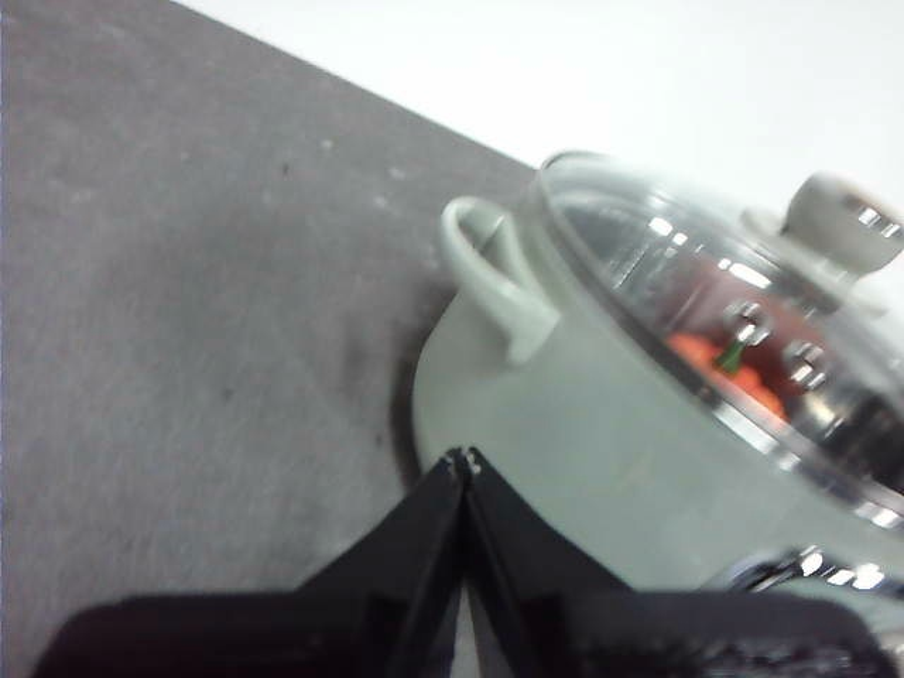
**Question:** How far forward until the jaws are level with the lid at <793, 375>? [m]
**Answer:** 0.197m

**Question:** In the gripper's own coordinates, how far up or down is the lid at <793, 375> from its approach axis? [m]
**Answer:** down 0.065m

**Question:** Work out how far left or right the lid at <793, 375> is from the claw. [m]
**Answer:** right 0.174m

